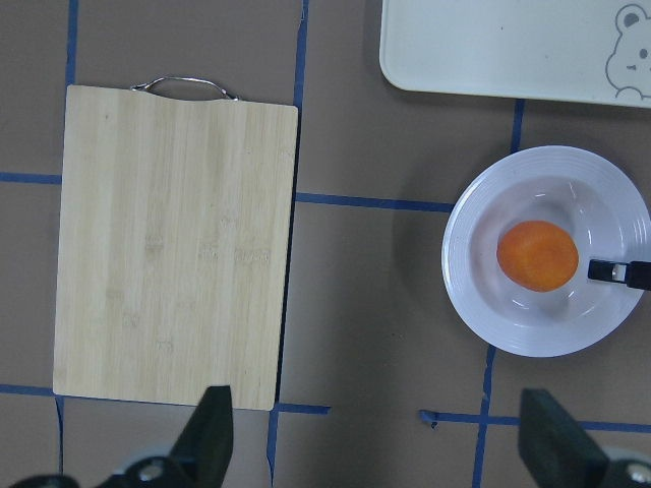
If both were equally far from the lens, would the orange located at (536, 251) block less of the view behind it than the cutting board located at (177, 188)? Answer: yes
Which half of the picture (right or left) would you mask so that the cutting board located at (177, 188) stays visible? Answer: right
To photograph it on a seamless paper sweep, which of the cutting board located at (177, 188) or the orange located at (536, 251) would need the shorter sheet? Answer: the orange
